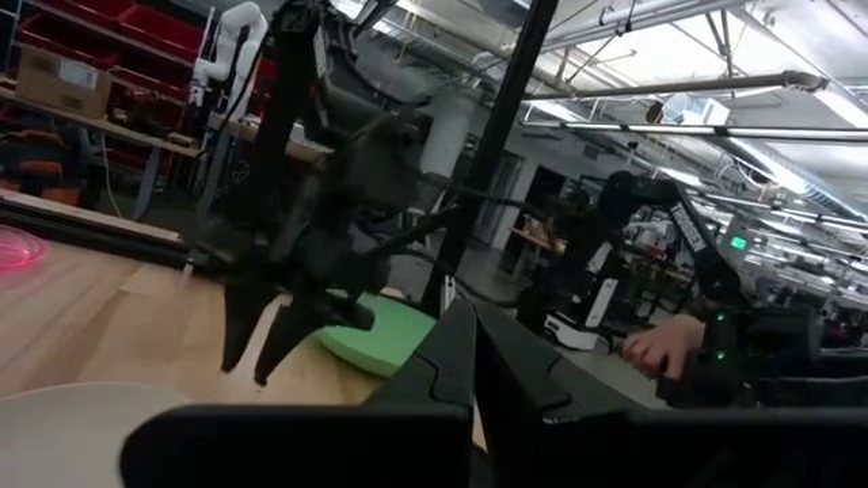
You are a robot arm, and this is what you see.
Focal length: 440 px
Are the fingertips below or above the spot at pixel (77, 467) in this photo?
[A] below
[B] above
B
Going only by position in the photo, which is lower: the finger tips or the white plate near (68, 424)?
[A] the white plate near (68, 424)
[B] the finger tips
A
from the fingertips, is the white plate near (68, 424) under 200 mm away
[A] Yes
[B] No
B
